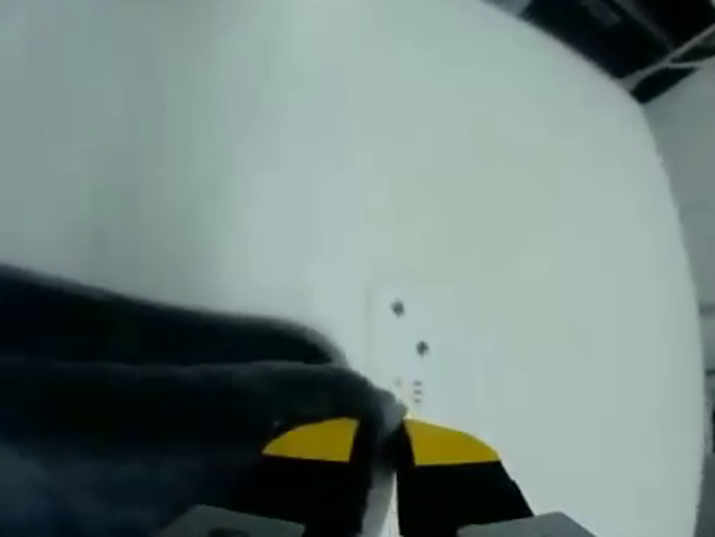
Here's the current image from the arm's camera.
- range to the surface at (490, 6): 46.6 cm
- the surface at (406, 468) z distance from camera: 9.0 cm
- closer to camera (the surface at (435, 15) vs the surface at (588, 88)): the surface at (435, 15)
- camera depth of the surface at (161, 181): 22.9 cm
- measured depth of the surface at (120, 516): 15.0 cm
